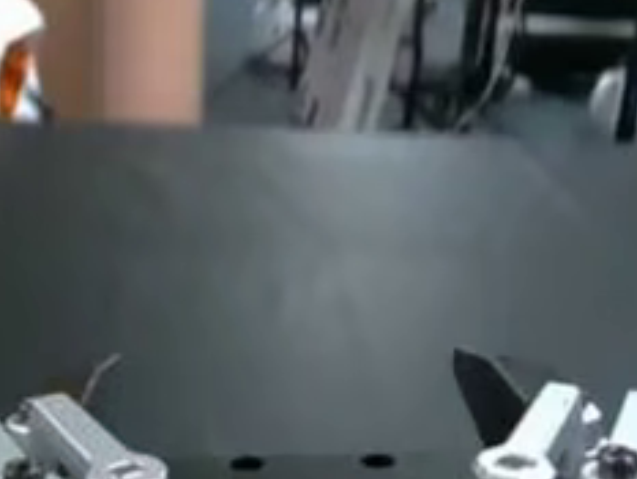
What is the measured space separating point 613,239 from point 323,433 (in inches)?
10.41

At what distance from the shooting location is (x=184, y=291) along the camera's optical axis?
0.45m

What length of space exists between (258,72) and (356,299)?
11.713ft

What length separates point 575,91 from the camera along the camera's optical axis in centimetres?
407.7

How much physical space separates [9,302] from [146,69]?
4.617 ft

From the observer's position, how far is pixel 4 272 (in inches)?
17.63

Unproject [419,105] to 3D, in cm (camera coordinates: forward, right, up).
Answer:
(267.4, 29.7, 40.0)

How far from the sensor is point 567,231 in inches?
21.71

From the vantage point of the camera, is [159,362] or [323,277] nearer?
[159,362]

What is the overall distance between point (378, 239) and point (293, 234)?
0.05m

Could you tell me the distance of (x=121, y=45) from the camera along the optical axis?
6.161 ft

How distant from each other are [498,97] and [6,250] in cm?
363.9

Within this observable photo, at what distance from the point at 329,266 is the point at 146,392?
145 mm

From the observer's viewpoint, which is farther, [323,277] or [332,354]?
[323,277]

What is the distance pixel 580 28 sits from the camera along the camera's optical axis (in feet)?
13.37

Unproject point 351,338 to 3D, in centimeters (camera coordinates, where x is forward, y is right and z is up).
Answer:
(42.2, 1.4, -4.5)

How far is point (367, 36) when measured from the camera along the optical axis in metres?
2.62

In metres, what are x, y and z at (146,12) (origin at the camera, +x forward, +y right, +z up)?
(1.716, -0.339, 0.445)

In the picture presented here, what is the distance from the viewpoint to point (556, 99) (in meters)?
3.93

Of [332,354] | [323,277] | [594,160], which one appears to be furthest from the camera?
[594,160]

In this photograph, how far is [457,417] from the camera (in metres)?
0.38

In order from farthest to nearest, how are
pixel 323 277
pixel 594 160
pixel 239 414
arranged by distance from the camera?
1. pixel 594 160
2. pixel 323 277
3. pixel 239 414
